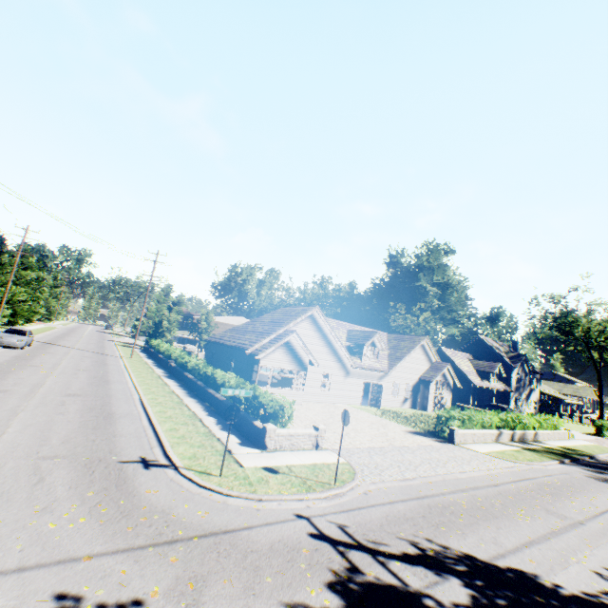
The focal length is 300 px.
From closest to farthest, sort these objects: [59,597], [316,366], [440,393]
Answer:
[59,597], [316,366], [440,393]

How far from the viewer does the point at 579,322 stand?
50.5m

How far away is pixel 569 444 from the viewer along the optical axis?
26.2 m

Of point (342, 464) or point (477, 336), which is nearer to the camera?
point (342, 464)

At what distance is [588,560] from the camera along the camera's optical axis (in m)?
7.95

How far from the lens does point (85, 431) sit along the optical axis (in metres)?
10.6

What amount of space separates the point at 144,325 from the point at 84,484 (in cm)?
7037

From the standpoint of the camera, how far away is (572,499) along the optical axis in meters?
12.4

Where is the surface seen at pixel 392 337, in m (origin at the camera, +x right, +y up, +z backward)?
(10.51, -3.99, -35.97)

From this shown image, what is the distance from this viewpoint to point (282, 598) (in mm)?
5039

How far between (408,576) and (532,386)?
185ft

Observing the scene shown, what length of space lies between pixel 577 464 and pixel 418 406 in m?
14.2

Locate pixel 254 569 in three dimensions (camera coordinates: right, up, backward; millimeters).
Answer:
(-911, -4852, -5555)

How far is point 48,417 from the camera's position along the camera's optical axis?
11.3m

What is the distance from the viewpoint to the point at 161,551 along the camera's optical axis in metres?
5.60

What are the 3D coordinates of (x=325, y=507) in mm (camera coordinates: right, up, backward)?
(584, -5567, -8305)

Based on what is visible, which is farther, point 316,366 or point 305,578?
point 316,366

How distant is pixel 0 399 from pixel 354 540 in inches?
577

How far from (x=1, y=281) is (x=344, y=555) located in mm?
43563

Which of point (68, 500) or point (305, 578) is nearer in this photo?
point (305, 578)

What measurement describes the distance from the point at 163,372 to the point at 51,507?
2115 centimetres

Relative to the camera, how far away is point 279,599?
16.4 ft

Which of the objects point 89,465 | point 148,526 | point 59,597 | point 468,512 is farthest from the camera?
point 468,512
